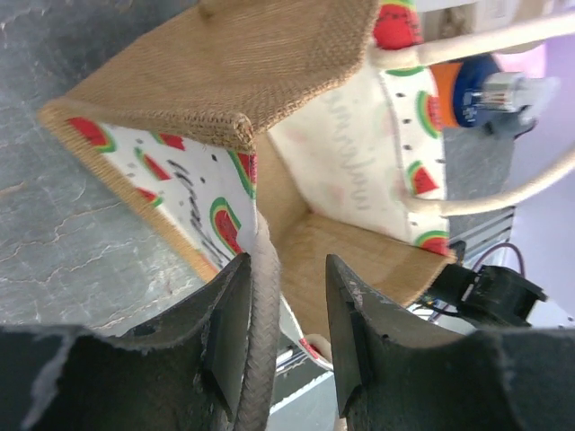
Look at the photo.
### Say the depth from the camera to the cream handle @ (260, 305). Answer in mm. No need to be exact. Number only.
124

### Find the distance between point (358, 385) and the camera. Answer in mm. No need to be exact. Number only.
75

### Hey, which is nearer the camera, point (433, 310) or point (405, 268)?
point (405, 268)

